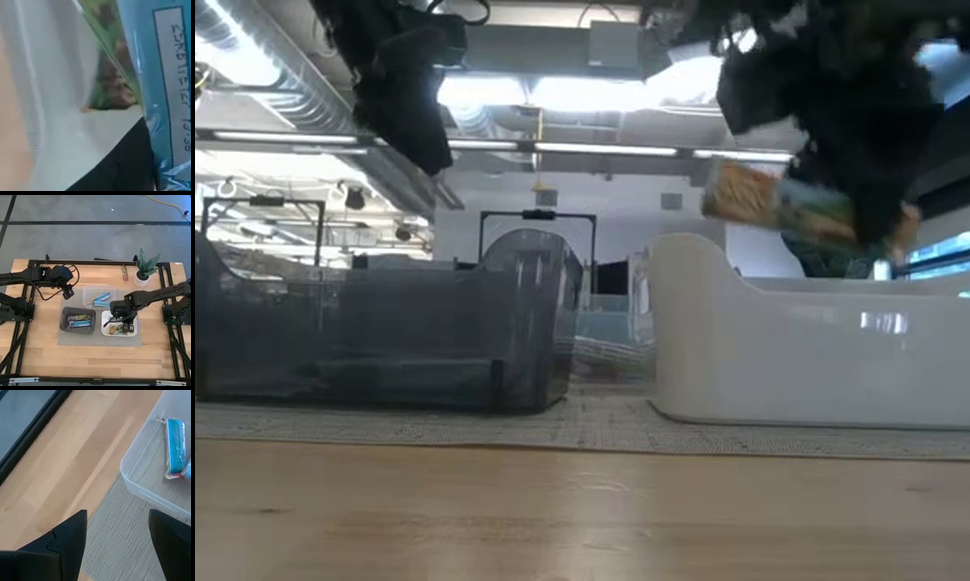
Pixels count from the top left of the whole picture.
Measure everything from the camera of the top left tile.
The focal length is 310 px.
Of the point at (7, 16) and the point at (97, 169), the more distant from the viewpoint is the point at (7, 16).
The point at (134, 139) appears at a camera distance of 8.2 cm.
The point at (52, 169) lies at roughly 25.1 cm from the camera.
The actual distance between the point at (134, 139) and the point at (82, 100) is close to 13.7 cm.
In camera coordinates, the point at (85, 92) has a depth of 21.4 cm.
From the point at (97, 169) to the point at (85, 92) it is 14.7 cm.
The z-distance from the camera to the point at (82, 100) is 21.7 cm.
